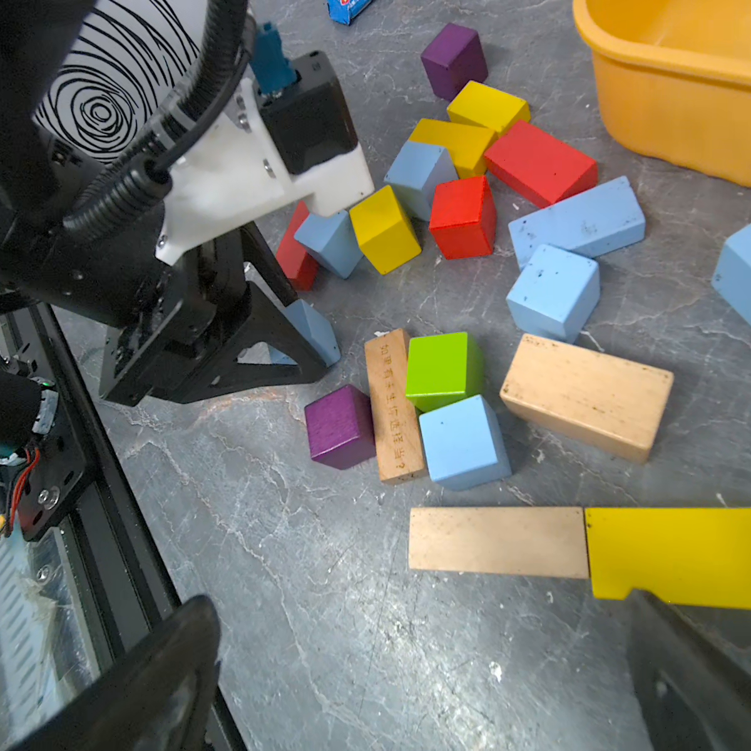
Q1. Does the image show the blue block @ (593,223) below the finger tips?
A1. No.

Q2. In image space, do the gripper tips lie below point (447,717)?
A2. No.

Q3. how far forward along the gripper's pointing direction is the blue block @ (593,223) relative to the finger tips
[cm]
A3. Roughly 15.2 cm.

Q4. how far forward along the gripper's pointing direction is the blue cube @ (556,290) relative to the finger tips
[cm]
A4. Roughly 11.9 cm.

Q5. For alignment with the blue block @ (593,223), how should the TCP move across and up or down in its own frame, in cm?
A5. Go 8.3 cm right and 5.8 cm up.

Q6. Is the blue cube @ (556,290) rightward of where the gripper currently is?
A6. Yes

